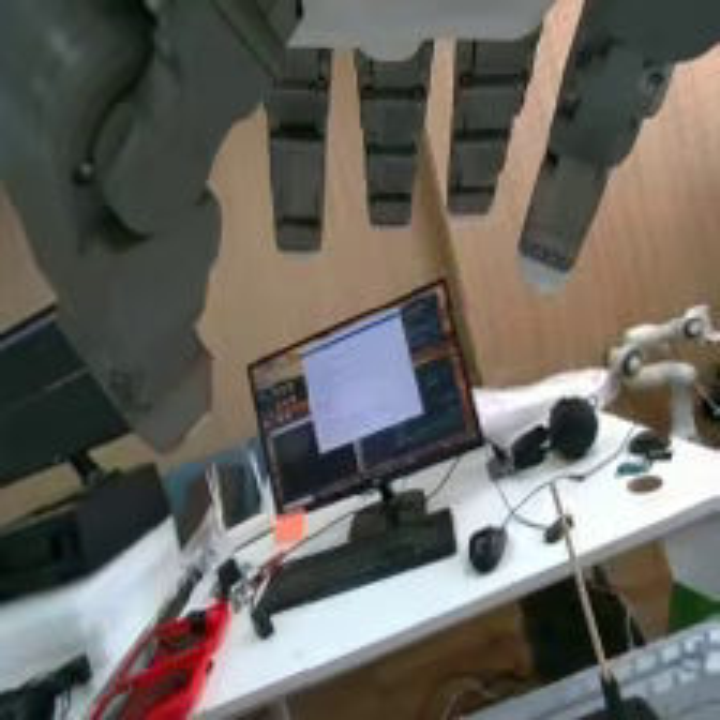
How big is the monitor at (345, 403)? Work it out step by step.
Physical span ≈ 53.1 cm
Edge pixels: (259, 425), (465, 373)
Apparent span = √((465 - 259)² + (425 - 373)²) = 212 px
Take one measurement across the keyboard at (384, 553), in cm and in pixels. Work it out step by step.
Physical span ≈ 42.0 cm
Edge pixels: (266, 593), (452, 531)
Apparent span = √((452 - 266)² + (593 - 531)²) = 196 px
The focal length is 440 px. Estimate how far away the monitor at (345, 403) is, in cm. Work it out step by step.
Depth = focal length × physical span / apparent span = 440 × 53.1 / 212 = 110.2 cm
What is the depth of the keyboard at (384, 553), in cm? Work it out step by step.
Depth = focal length × physical span / apparent span = 440 × 42.0 / 196 = 94.3 cm
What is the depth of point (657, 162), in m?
2.60
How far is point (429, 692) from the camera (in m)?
1.65
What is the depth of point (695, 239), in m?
2.62
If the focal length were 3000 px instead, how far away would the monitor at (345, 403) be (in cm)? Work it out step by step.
Depth = focal length × physical span / apparent span = 3000 × 53.1 / 212 = 751.4 cm
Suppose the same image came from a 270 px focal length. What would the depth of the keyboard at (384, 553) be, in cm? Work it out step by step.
Depth = focal length × physical span / apparent span = 270 × 42.0 / 196 = 57.9 cm
